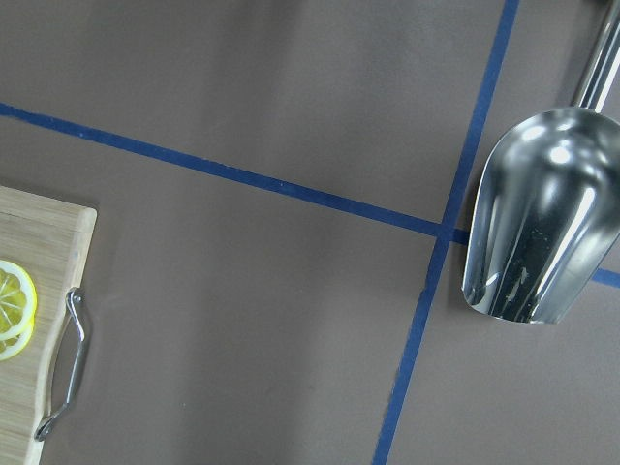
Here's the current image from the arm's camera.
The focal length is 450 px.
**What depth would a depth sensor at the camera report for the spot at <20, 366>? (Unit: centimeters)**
roughly 33.5 cm

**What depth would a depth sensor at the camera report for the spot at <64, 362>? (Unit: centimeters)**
roughly 34.7 cm

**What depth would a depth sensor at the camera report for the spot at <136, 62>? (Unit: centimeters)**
roughly 34.7 cm

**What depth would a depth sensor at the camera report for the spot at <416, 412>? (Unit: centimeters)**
roughly 33.2 cm

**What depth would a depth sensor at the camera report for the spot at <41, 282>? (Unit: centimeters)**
roughly 33.4 cm

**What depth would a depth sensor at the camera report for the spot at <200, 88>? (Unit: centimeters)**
roughly 34.4 cm

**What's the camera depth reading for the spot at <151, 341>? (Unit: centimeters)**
roughly 34.6 cm

